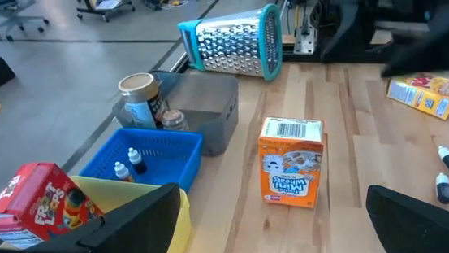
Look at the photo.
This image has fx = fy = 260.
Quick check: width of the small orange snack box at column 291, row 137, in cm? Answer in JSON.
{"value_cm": 7.2}
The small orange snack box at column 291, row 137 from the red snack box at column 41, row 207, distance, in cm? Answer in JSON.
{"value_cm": 27.1}
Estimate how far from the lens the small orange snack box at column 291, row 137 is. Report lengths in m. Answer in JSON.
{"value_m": 0.289}
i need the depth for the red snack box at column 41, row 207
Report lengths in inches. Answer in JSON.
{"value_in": 10.6}
